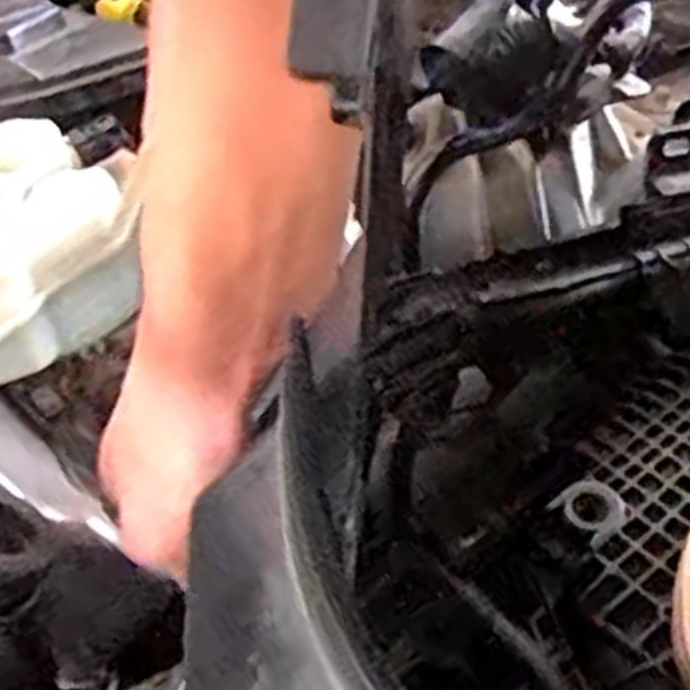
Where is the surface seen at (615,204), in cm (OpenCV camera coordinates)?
(15.2, -7.9, 57.6)

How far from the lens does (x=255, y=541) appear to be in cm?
13.6

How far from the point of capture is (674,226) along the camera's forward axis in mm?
494

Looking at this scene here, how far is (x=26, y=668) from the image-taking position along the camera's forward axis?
0.44 meters

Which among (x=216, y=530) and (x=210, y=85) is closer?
(x=216, y=530)

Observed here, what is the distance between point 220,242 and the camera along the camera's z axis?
30.2cm

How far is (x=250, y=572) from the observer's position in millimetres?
134

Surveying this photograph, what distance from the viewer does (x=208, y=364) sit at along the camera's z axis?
1.012ft

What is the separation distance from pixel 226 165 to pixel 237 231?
1.9 cm

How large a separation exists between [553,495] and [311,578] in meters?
0.36

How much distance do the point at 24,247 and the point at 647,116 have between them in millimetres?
370

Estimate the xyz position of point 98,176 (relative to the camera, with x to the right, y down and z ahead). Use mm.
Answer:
(-95, -65, 404)

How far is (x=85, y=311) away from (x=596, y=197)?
0.30 metres

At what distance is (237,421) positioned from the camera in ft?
1.01

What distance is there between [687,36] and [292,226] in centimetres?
43.8

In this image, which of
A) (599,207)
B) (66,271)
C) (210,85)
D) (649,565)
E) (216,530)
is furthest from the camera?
(599,207)

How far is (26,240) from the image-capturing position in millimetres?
381

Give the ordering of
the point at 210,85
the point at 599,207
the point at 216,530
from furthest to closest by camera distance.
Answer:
1. the point at 599,207
2. the point at 210,85
3. the point at 216,530

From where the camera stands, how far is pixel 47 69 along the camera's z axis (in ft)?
1.57

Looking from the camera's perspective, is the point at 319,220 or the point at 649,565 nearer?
the point at 319,220

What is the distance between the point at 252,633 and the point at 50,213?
29.2 cm

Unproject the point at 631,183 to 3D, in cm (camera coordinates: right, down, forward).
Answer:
(16.1, -9.1, 57.9)
